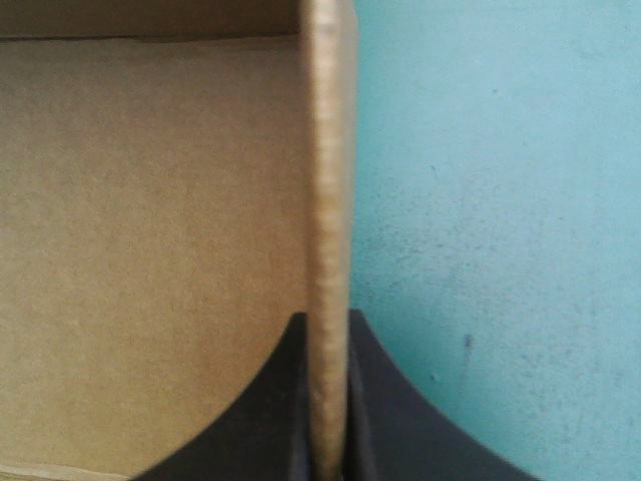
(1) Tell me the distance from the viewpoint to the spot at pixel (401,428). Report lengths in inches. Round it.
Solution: 3 inches
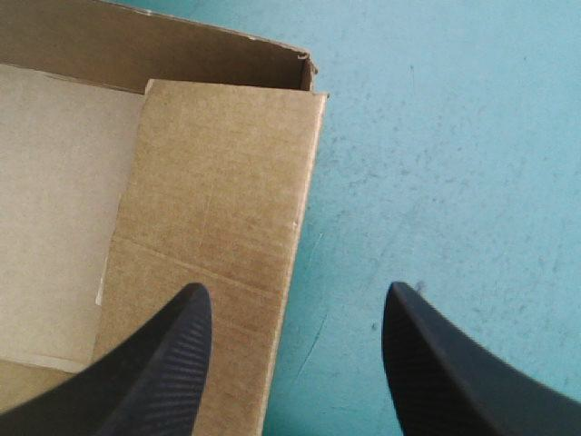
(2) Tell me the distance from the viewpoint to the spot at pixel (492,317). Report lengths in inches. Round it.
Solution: 11 inches
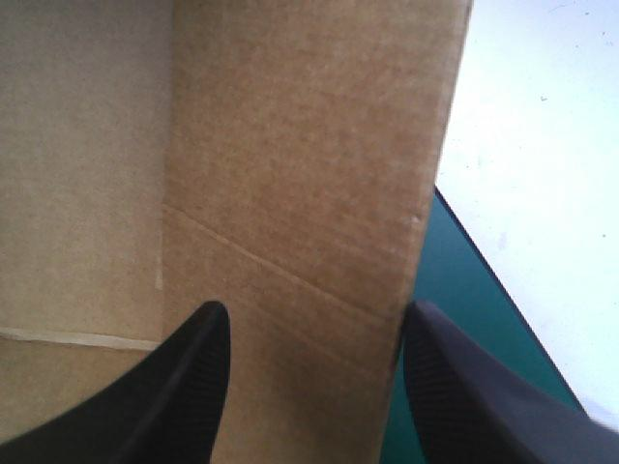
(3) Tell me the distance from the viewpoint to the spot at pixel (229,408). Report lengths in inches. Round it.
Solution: 7 inches
